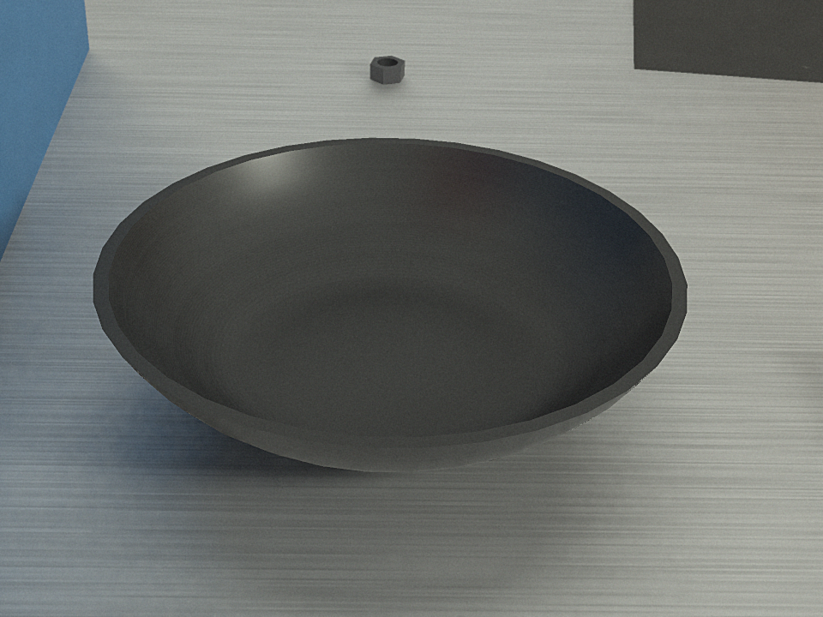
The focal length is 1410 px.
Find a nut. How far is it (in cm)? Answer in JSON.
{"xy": [387, 69], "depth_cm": 42.2}
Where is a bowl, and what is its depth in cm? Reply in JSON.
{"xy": [389, 301], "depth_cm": 31.4}
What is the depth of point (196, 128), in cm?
39.6
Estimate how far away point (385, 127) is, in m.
0.400
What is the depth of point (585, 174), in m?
0.378
